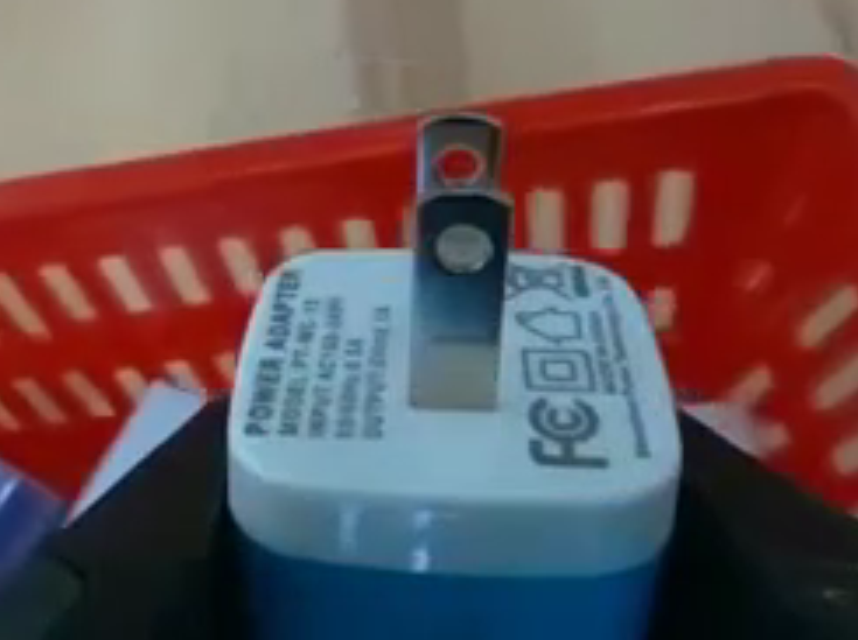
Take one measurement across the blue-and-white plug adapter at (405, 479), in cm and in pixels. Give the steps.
Real size ≈ 2.9 cm
Edges: (229, 479), (677, 479)
Size in pixels = 677 − 229 = 448 px
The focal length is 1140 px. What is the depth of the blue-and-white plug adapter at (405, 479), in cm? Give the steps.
Depth = focal length × real size ÷ size in pixels = 1140 × 2.9 ÷ 448 = 7.4 cm
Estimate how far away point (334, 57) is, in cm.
17.6
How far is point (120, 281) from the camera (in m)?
0.116
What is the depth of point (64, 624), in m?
0.063
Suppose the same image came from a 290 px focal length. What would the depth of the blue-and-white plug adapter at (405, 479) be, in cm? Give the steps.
Depth = focal length × real size ÷ size in pixels = 290 × 2.9 ÷ 448 = 1.9 cm
